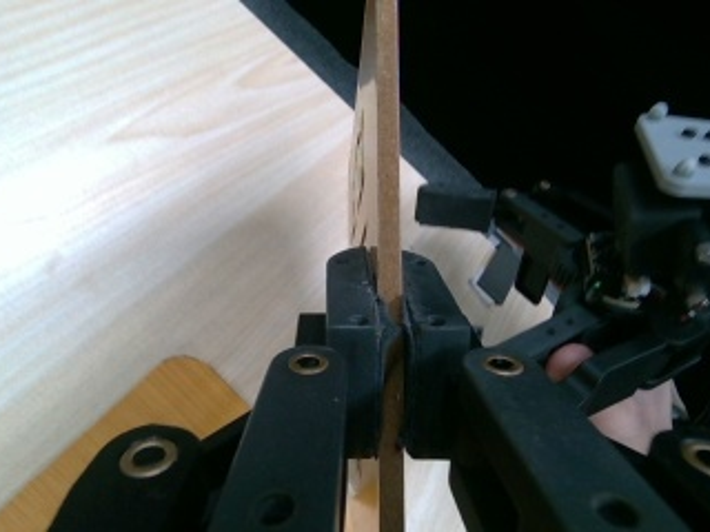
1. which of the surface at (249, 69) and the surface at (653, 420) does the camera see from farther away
the surface at (249, 69)
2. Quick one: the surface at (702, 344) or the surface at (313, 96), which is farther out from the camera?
the surface at (313, 96)
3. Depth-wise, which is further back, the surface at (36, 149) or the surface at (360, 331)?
the surface at (36, 149)
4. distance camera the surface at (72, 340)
18.2 centimeters
